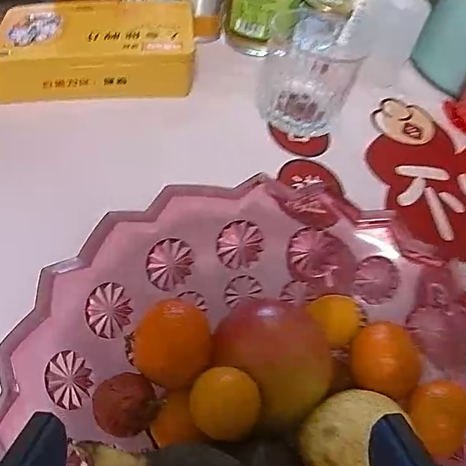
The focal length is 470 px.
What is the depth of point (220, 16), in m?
0.419
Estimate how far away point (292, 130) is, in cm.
38.4
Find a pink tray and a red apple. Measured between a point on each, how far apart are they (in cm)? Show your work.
Pink tray: at (208, 246), depth ≈ 26.9 cm
Red apple: at (272, 339), depth ≈ 22.4 cm
Offset in the image plane ≈ 5.8 cm
Depth offset = 26.9 − 22.4 = 4.5 cm
Distance = √(offset in the image plane² + depth offset²) = √(5.8² + 4.5²) = 7.3 cm
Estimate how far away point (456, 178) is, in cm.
39.1
